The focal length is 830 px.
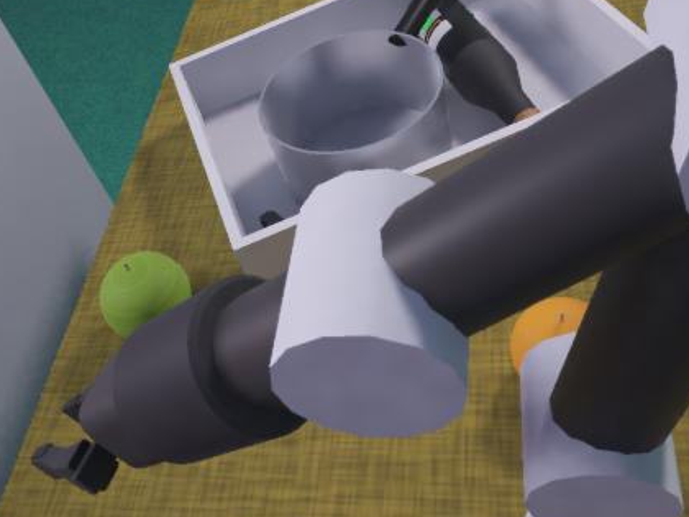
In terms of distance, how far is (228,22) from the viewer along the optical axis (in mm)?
1039

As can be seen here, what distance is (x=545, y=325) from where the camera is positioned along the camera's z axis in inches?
22.74

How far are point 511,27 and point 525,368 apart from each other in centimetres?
56.9

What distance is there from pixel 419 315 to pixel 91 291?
587 millimetres

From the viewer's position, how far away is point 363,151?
0.685 meters

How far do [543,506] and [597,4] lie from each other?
0.533m

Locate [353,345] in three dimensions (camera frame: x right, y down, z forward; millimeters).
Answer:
(3, 27, 261)

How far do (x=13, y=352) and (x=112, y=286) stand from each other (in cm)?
59.1

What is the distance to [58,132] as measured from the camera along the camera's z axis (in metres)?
1.324

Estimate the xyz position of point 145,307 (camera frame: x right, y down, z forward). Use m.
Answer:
(-0.165, 0.041, 0.678)

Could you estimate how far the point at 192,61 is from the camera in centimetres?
86.8

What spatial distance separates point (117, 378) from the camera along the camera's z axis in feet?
1.224

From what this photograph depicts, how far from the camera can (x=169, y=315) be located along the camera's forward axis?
35.9cm

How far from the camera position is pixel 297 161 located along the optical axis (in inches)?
28.08
